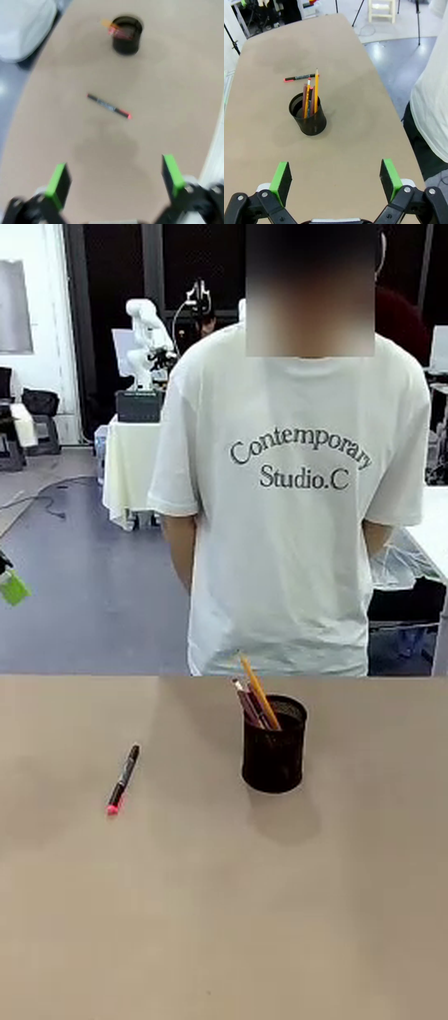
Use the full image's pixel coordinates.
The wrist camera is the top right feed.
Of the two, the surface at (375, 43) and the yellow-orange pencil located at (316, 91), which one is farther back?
the surface at (375, 43)
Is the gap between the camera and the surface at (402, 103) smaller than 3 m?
yes
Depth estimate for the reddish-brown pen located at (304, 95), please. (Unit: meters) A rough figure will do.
~0.43 m
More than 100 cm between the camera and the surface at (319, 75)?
no
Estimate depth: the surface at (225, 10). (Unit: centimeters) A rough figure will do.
~139 cm
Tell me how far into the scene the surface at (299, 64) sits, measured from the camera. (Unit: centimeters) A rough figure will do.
~66 cm
